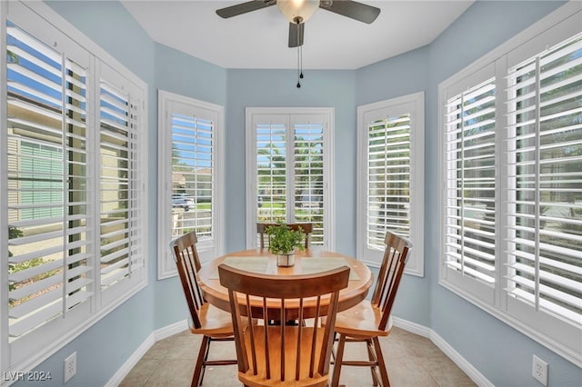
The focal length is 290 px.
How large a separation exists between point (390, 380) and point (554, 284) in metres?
1.30

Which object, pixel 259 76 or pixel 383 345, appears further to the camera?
pixel 259 76

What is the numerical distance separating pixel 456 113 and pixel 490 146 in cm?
50

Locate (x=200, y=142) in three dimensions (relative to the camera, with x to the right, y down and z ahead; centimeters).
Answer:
(-100, -57, 317)

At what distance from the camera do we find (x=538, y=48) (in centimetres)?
162

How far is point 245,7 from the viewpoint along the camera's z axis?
1.82 meters

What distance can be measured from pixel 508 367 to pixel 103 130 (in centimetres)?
314

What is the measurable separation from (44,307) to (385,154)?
3023 millimetres

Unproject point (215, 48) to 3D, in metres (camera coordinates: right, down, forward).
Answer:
(-0.78, -1.48, 2.93)

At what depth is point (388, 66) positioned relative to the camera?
3.14 meters

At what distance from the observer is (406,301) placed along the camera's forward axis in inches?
119

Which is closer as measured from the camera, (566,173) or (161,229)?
(566,173)

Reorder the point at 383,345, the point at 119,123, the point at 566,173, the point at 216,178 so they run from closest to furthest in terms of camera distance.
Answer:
the point at 566,173
the point at 119,123
the point at 383,345
the point at 216,178

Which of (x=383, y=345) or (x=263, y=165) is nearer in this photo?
(x=383, y=345)

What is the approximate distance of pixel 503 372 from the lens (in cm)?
187

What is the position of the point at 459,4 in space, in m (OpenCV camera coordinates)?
(1.31, -1.47, 2.22)

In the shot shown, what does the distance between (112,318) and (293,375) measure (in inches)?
58.9

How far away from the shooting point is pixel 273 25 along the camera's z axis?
2535mm

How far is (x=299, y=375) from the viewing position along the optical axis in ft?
4.31

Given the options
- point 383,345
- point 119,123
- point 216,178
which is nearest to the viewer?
point 119,123

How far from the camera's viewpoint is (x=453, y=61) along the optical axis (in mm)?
2488

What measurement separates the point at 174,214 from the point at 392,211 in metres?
2.29

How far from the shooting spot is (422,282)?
2.92 m
